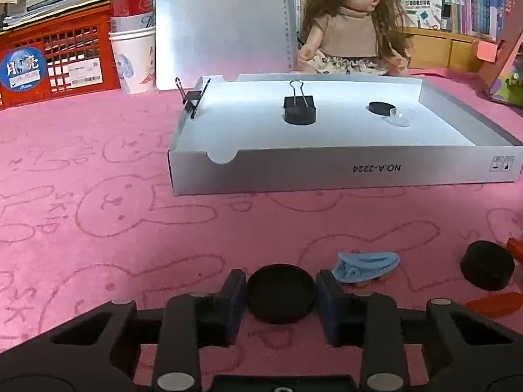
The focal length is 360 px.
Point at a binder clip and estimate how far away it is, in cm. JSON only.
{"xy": [299, 101], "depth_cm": 39.7}
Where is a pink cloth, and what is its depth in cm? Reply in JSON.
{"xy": [46, 225], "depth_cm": 21.3}
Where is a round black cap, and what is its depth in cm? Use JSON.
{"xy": [281, 294], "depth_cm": 16.2}
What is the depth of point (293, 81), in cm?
43.5
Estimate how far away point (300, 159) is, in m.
0.242
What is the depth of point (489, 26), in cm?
66.5
